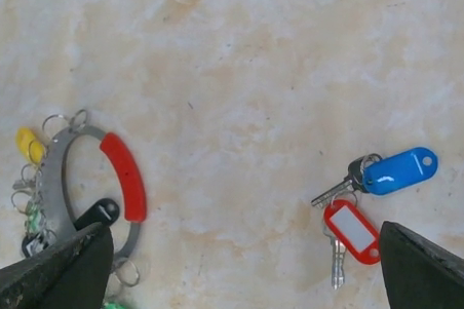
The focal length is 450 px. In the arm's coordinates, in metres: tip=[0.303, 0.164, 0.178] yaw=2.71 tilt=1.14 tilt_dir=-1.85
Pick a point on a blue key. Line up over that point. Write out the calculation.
Blue key: pixel (403, 169)
Spot straight below the gripper: (329, 257)
Gap right in the picture ≈ 0.052 m
Gap up in the picture ≈ 0.055 m
Picture right, in the arm's axes = (cos(yaw), sin(yaw)) = (cos(2.71), sin(2.71)) = (-0.908, 0.418)
Picture up, in the arm's axes = (-sin(yaw), cos(yaw)) = (-0.418, -0.908)
Move = gap right · picture right + gap up · picture up = 0.052 · (-0.908, 0.418) + 0.055 · (-0.418, -0.908) = (-0.070, -0.028) m
Goal = tip + move = (0.303, 0.164) + (-0.070, -0.028) = (0.233, 0.136) m
Distance to move = √((-0.070)² + (-0.028)²) = 0.075 m
Lined up already (within 0.02 m)? 0.075 ≥ 0.02, so no
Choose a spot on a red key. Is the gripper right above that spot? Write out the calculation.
Red key: pixel (349, 226)
Spot straight below the gripper: (329, 257)
Gap right in the picture ≈ 0.015 m
Gap up in the picture ≈ 0.021 m
Picture right, in the arm's axes = (cos(yaw), sin(yaw)) = (cos(2.71), sin(2.71)) = (-0.908, 0.418)
Picture up, in the arm's axes = (-sin(yaw), cos(yaw)) = (-0.418, -0.908)
Move = gap right · picture right + gap up · picture up = 0.015 · (-0.908, 0.418) + 0.021 · (-0.418, -0.908) = (-0.022, -0.013) m
Goal = tip + move = (0.303, 0.164) + (-0.022, -0.013) = (0.281, 0.151) m
Distance to move = √((-0.022)² + (-0.013)²) = 0.026 m
Lined up (within 0.02 m)? 0.026 ≥ 0.02, so no
